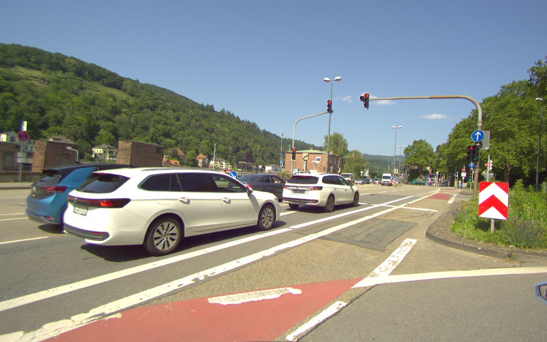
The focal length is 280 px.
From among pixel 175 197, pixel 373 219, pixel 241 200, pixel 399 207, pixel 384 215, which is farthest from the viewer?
pixel 399 207

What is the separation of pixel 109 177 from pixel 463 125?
243 ft

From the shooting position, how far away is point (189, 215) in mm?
5228

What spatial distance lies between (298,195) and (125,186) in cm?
681

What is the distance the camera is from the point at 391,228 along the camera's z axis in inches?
298

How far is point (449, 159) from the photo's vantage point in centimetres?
6767

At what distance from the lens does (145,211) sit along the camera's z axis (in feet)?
15.0

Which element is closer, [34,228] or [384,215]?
[34,228]

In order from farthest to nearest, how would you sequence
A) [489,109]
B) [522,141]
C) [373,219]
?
[489,109] > [522,141] > [373,219]

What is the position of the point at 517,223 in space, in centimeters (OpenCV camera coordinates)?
(512, 102, 593)

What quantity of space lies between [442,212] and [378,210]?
2.24 metres

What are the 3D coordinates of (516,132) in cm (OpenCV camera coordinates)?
(4944, -791, 5743)

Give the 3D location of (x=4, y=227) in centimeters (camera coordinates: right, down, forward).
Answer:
(-621, 121, 642)

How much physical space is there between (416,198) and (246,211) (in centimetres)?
1439

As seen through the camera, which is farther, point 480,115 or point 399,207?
point 480,115

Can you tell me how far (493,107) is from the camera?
6054 cm

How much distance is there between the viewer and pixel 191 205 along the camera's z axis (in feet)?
17.3

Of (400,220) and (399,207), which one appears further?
(399,207)

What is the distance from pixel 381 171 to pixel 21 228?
207 feet

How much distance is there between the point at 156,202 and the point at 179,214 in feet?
1.63

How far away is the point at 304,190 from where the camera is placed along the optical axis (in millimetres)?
10421

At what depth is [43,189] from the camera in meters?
5.93

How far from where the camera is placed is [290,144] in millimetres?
21227
